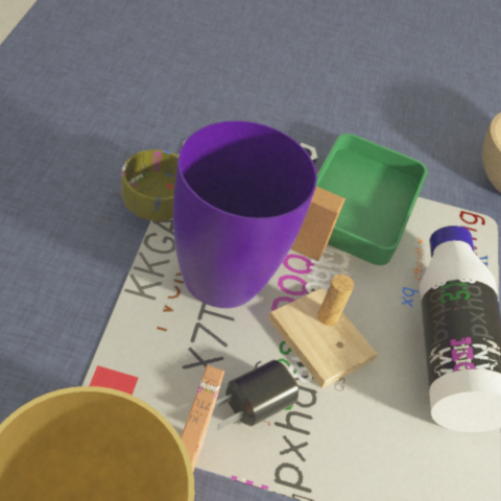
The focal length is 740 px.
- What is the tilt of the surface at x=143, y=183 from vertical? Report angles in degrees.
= 90
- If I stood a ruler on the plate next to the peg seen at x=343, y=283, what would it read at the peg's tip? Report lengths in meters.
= 0.038
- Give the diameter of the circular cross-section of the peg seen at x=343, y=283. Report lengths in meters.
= 0.014
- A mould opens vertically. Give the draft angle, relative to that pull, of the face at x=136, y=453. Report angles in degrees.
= 6
